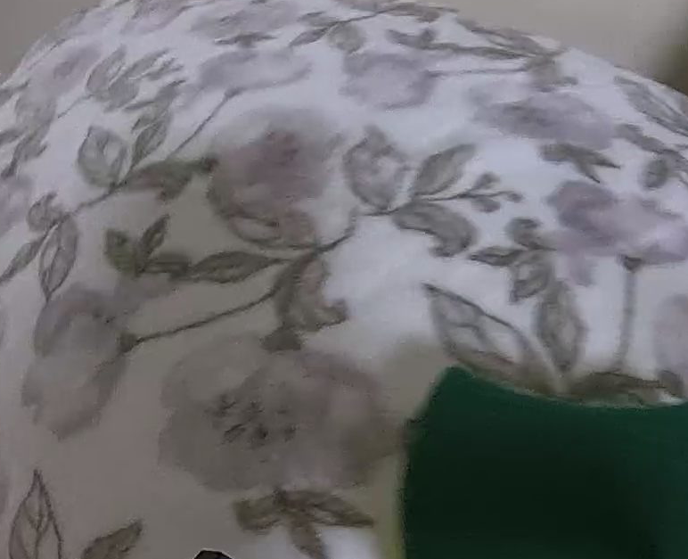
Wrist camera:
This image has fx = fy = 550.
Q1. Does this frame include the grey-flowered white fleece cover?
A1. Yes

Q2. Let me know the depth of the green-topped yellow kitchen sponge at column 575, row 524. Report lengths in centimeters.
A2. Around 11.1 centimeters

